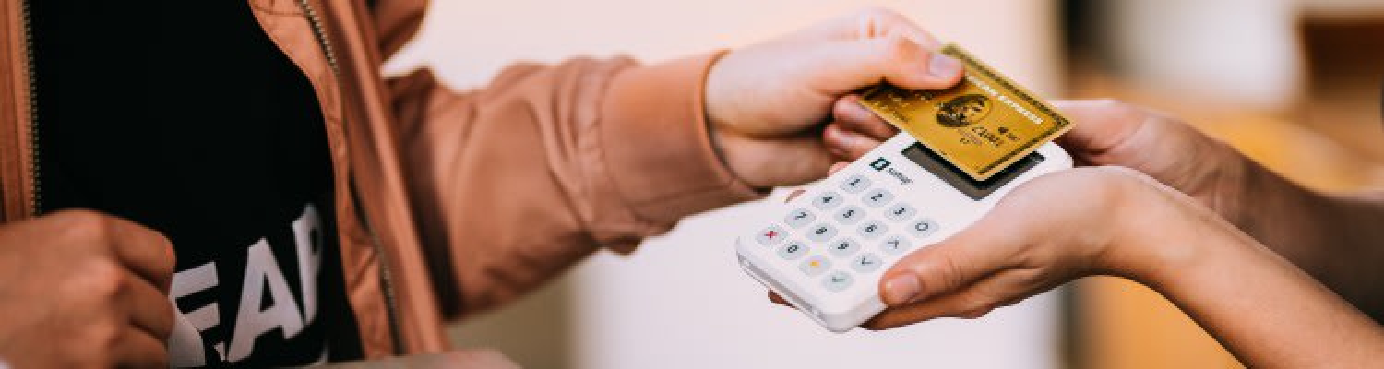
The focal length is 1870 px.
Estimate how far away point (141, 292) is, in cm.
69.3
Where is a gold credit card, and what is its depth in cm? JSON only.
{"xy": [971, 119], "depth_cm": 86.3}
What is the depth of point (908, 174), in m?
0.842
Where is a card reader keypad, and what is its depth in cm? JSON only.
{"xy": [847, 233], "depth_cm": 81.5}
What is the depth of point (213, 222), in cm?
82.5
